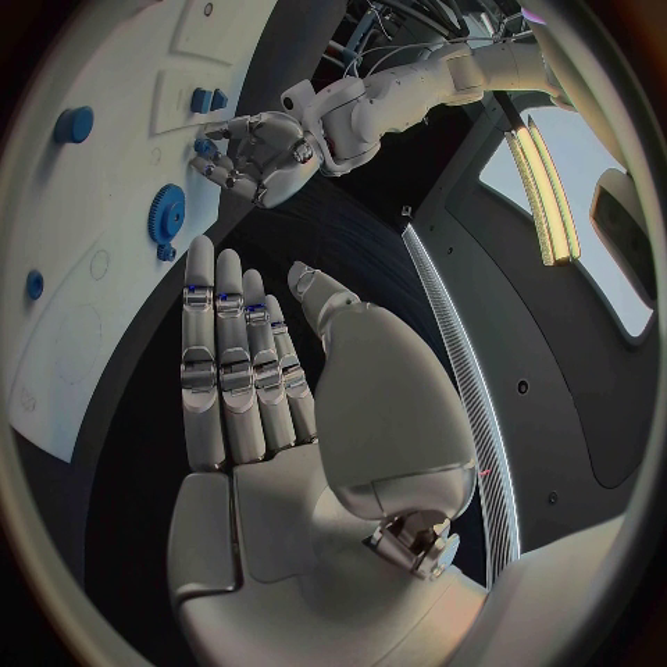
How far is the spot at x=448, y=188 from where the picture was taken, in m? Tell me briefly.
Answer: The distance from the camera to the spot at x=448, y=188 is 2.172 meters.
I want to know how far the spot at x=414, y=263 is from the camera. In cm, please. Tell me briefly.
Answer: In camera coordinates, the spot at x=414, y=263 has a depth of 264.7 centimeters.
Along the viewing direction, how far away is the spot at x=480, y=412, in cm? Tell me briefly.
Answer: From the viewpoint of this photo, the spot at x=480, y=412 is 121.4 centimeters away.
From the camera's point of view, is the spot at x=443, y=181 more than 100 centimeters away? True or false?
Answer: true
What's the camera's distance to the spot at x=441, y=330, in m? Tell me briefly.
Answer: The range from the camera to the spot at x=441, y=330 is 1.899 meters.
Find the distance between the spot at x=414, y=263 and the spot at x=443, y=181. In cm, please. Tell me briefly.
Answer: Going straight from the spot at x=414, y=263 to the spot at x=443, y=181 covers 125.8 centimeters.
